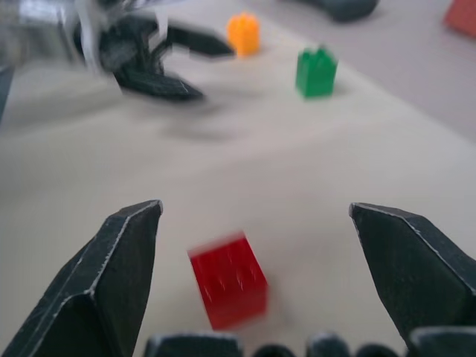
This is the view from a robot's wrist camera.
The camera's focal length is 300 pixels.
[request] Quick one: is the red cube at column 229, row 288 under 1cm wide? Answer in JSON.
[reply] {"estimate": false}
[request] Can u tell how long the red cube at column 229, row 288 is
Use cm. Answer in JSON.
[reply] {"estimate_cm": 4.4}
